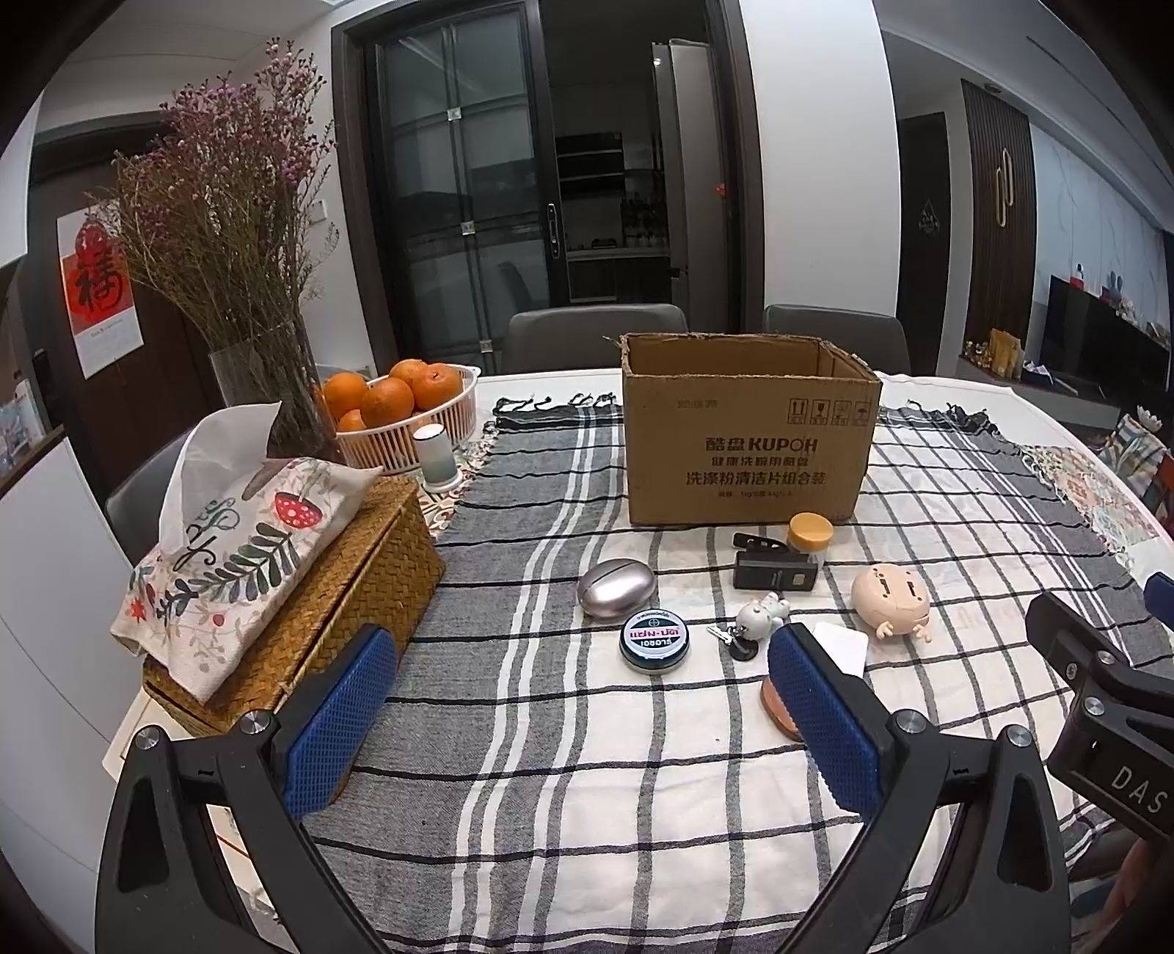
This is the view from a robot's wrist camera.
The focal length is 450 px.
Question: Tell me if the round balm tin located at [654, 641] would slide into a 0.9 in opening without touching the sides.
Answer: No

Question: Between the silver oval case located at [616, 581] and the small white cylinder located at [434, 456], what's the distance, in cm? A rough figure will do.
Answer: Close to 27 cm.

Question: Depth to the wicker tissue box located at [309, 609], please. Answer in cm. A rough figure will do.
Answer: It's 24 cm away.

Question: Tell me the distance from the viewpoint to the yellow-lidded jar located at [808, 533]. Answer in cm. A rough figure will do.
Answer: Approximately 34 cm.

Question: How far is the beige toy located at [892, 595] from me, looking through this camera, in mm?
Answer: The depth is 274 mm.

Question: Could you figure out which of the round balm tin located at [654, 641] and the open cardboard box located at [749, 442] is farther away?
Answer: The farther one is the open cardboard box.

